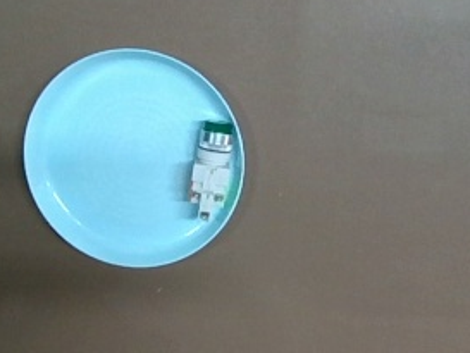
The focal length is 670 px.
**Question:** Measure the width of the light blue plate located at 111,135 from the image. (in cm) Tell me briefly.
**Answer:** Around 18.4 cm, I'd say.

